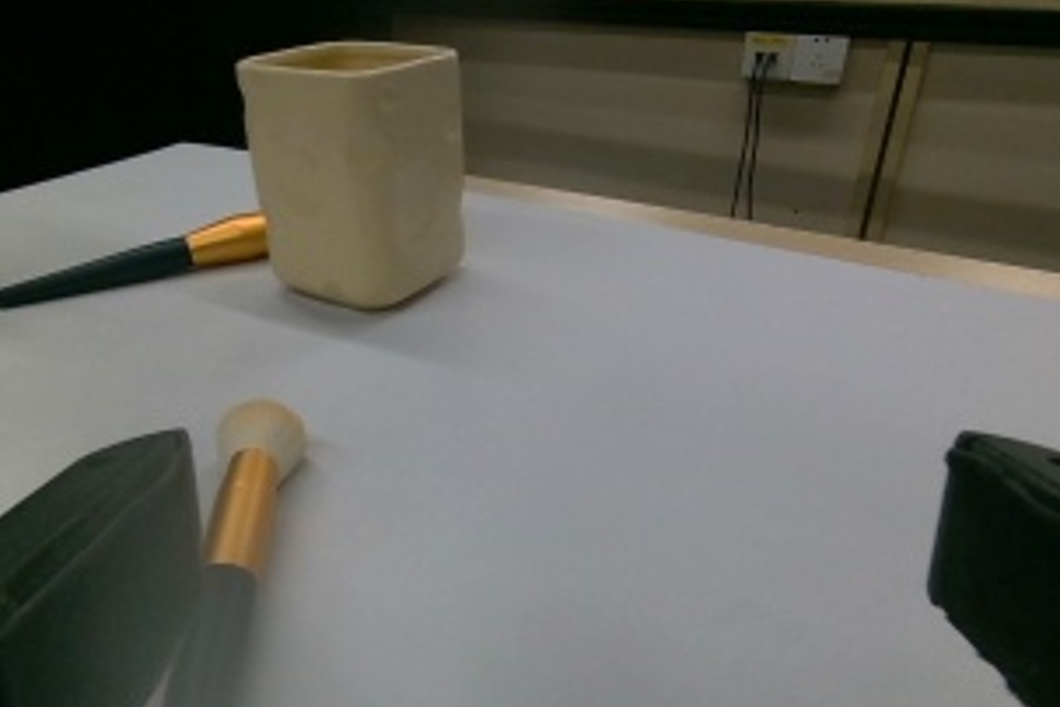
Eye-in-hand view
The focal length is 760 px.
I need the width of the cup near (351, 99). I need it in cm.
9.7 centimeters
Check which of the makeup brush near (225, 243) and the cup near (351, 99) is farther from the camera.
the makeup brush
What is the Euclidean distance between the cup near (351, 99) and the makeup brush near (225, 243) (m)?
0.140 meters
